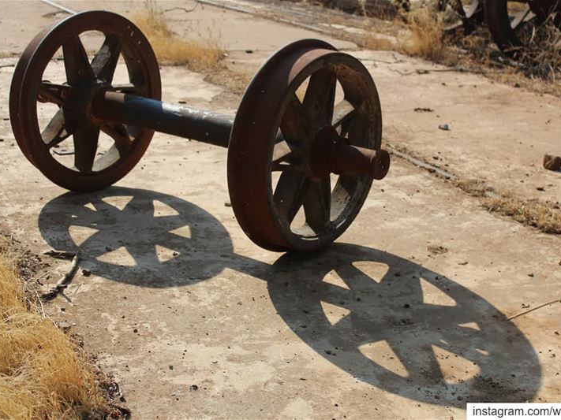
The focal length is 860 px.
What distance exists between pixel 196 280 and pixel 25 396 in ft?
4.65

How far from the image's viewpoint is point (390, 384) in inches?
140

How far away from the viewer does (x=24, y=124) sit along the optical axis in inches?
196

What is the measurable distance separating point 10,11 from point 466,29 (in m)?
6.29

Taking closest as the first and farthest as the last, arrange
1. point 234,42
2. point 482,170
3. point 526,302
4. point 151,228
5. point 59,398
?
1. point 59,398
2. point 526,302
3. point 151,228
4. point 482,170
5. point 234,42

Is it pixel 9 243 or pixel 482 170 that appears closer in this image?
pixel 9 243

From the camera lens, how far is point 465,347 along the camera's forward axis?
3.85 meters

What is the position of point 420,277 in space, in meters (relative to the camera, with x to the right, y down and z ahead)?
(0.73, 0.36, 4.52)

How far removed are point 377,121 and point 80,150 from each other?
74.7 inches

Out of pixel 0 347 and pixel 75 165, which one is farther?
pixel 75 165

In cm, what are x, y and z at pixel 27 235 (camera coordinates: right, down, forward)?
(-144, 14, 489)

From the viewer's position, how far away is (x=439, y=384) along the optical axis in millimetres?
3561

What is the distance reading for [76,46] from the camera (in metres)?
5.28

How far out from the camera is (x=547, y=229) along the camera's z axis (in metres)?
5.10

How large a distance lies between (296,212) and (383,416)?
144cm

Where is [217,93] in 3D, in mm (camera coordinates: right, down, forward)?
(-589, -1089, 8023)

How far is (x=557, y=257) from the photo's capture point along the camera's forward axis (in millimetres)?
4774

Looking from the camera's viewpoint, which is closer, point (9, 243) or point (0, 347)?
point (0, 347)

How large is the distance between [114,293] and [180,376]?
87cm

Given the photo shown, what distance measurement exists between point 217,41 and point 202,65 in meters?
1.32

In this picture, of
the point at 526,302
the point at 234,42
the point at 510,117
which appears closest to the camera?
the point at 526,302

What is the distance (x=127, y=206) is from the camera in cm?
541

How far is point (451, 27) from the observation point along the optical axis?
10.2 meters
